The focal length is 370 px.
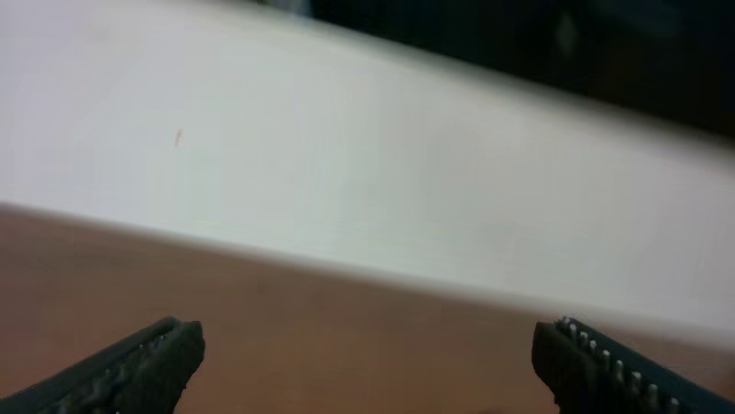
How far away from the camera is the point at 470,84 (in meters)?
0.60

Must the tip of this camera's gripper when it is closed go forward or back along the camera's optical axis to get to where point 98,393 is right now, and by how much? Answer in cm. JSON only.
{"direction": "back", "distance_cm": 3.1}

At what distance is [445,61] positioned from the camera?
2.067 ft

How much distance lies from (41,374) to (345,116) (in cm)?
46.9

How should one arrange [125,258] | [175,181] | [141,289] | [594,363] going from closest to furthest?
[594,363] → [141,289] → [125,258] → [175,181]

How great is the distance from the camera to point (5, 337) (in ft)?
1.17

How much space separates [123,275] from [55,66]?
1.058ft

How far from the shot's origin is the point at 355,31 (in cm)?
59.7

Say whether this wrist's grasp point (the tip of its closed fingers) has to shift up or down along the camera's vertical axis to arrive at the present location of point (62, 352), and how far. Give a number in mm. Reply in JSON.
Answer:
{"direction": "down", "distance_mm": 107}

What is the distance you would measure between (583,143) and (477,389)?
452 millimetres

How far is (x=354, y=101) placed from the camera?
0.59m

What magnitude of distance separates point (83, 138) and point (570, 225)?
2.706 ft

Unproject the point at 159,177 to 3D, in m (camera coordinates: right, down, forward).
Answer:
(-0.335, -0.048, 0.588)

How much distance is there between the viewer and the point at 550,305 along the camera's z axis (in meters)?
0.73

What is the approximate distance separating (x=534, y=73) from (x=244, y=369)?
0.65 metres

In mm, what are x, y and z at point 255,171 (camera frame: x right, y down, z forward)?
(-184, -57, 599)

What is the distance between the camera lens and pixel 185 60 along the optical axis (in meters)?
0.55

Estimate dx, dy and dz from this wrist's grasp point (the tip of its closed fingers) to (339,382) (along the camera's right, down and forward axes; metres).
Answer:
(-0.034, 0.164, 0.326)

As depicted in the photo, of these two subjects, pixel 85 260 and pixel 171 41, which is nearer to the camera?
pixel 85 260

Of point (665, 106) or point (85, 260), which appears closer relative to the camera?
point (85, 260)

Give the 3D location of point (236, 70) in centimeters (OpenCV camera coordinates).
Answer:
(-20.3, -20.7, 56.1)

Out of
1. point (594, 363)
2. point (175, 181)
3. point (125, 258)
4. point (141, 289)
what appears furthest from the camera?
point (175, 181)

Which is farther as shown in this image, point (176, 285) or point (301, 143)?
point (301, 143)

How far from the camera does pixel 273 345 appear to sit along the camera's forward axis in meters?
0.45

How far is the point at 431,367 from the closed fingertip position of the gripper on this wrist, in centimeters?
43.9

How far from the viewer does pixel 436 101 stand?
0.60 meters

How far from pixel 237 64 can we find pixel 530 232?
56.8cm
